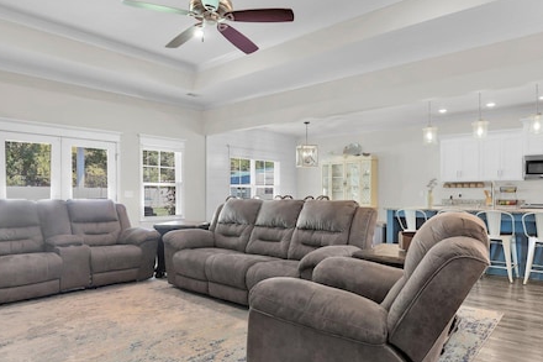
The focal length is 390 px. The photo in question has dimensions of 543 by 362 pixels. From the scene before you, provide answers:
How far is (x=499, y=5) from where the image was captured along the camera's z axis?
366 cm

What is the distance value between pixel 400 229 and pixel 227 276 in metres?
3.42

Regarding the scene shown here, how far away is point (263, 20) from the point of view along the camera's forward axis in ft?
11.0

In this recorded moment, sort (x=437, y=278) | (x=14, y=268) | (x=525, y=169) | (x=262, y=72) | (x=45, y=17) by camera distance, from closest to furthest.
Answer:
(x=437, y=278) → (x=14, y=268) → (x=45, y=17) → (x=262, y=72) → (x=525, y=169)

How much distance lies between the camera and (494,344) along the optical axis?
115 inches

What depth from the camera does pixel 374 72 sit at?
5.56 m

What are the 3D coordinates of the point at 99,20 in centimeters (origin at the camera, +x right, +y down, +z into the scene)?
(-205, -190, 471)

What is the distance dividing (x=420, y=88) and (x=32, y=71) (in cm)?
531

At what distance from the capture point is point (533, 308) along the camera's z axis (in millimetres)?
3830

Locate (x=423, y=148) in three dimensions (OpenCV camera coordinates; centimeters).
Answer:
(329, -68, 862)

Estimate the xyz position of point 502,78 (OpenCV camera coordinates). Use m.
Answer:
(2.60, -1.15, 4.53)

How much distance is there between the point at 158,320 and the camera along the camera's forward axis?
3.35 m

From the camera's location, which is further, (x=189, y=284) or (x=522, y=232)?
(x=522, y=232)

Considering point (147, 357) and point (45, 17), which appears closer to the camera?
point (147, 357)

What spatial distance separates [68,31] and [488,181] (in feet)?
24.8

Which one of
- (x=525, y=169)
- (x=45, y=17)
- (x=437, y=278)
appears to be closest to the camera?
(x=437, y=278)

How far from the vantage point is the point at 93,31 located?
5048 millimetres

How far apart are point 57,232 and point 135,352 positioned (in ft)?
8.67

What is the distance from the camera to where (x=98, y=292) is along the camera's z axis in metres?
4.34

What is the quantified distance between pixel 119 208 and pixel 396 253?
12.4 ft

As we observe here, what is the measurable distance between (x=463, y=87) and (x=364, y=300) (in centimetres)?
398

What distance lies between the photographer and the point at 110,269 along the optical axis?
4.55 metres

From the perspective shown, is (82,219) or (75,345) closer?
(75,345)
